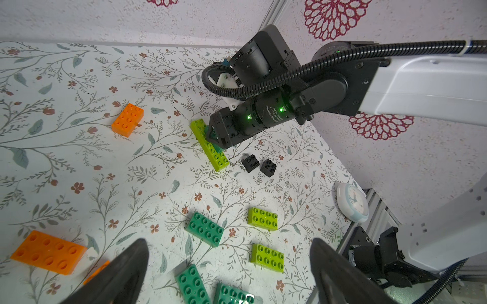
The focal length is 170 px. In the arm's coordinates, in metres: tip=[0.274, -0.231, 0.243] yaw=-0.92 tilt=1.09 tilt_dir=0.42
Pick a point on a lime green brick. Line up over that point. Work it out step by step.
Lime green brick: pixel (267, 258)
Going straight down, the gripper lands at: (172, 261)
Offset right in the picture ~ 0.175 m
Offset up in the picture ~ 0.006 m
Picture right, in the arm's axes = (cos(yaw), sin(yaw)) = (cos(-0.92), sin(-0.92)) = (0.606, -0.796)
Picture up, in the arm's axes = (-sin(yaw), cos(yaw)) = (0.796, 0.606)
Move = offset right * picture right + offset up * picture up = 0.175 * (0.606, -0.796) + 0.006 * (0.796, 0.606) = (0.111, -0.136) m
Target = tip + move = (0.274, -0.231) + (0.111, -0.136) = (0.385, -0.367) m
Length of the move = sqrt(0.111**2 + (-0.136)**2) = 0.176 m
Lined up before the move (within 0.02 m)? 0.176 >= 0.02, so no
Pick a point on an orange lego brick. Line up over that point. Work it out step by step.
Orange lego brick: pixel (44, 251)
Going straight down, the gripper lands at: (172, 261)
Offset right in the picture ~ -0.161 m
Offset up in the picture ~ 0.005 m
Picture right, in the arm's axes = (cos(yaw), sin(yaw)) = (cos(-0.92), sin(-0.92)) = (0.606, -0.796)
Picture up, in the arm's axes = (-sin(yaw), cos(yaw)) = (0.796, 0.606)
Move = offset right * picture right + offset up * picture up = -0.161 * (0.606, -0.796) + 0.005 * (0.796, 0.606) = (-0.094, 0.131) m
Target = tip + move = (0.274, -0.231) + (-0.094, 0.131) = (0.180, -0.100) m
Length of the move = sqrt((-0.094)**2 + 0.131**2) = 0.161 m
Lined up before the move (within 0.02 m)? 0.161 >= 0.02, so no
